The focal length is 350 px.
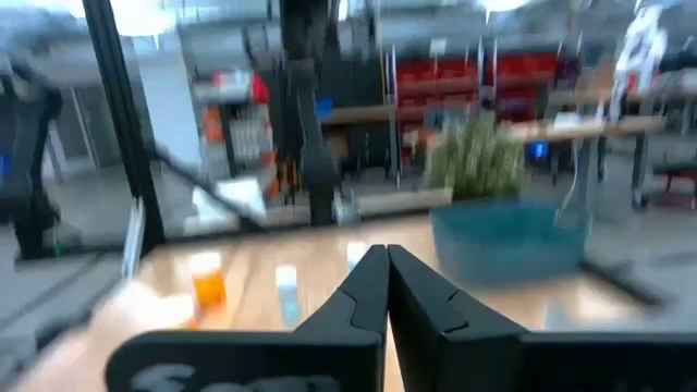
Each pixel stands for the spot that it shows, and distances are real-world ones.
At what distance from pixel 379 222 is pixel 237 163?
2.47 m

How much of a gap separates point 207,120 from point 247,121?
326 mm

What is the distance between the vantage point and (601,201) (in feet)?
10.35

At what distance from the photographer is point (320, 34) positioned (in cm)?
45.7

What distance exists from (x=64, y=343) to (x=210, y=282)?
19.1 cm

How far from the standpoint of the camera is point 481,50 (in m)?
4.35

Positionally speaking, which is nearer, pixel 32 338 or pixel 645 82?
pixel 32 338

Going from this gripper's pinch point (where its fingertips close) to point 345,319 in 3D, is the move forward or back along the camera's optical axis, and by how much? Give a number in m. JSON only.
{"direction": "back", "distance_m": 0.048}

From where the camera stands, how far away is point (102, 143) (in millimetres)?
3236

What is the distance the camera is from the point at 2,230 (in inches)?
27.06

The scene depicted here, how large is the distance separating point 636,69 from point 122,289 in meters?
3.67

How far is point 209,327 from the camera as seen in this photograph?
0.46 meters

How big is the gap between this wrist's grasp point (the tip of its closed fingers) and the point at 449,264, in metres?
0.42

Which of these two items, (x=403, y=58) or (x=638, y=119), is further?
(x=403, y=58)

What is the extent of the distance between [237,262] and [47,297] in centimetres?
30.4

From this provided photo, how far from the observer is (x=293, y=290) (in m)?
0.44

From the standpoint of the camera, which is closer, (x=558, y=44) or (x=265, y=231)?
(x=265, y=231)

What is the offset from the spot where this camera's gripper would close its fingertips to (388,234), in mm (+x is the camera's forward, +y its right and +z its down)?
(602, 68, 56)

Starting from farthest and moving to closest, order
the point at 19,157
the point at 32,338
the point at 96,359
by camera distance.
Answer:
the point at 19,157
the point at 32,338
the point at 96,359

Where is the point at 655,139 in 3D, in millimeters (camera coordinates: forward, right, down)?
(3133, 2745, -520)

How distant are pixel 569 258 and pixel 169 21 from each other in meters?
4.10

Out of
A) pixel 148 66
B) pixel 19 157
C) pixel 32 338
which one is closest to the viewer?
pixel 32 338

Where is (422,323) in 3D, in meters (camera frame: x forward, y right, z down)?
(0.067, 0.014, 0.024)

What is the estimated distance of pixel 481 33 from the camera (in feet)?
14.26

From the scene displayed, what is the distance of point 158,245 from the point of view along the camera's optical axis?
2.425ft

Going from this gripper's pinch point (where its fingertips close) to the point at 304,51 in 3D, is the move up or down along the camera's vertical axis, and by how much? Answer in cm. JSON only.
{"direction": "up", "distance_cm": 21.0}

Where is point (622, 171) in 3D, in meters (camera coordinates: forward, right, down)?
(3.569, 2.792, -0.269)
